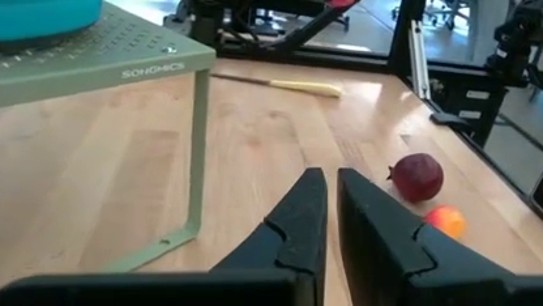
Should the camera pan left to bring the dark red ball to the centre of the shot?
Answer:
no
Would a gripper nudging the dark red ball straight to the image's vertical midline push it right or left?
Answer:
left
